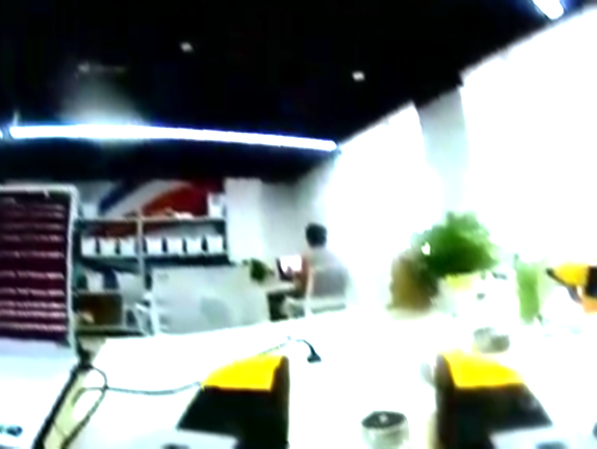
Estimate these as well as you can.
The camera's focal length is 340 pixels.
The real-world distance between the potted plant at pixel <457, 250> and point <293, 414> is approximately 0.861 metres.
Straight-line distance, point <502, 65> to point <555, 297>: 2.475 metres.
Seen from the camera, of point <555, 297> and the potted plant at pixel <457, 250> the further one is the potted plant at pixel <457, 250>.
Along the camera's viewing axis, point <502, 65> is 2.313 metres out.
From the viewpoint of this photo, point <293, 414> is 0.452 metres away.
